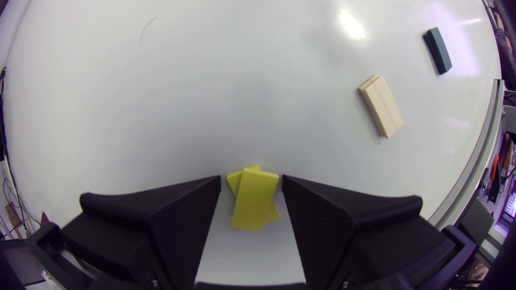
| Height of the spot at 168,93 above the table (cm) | 0.0 |
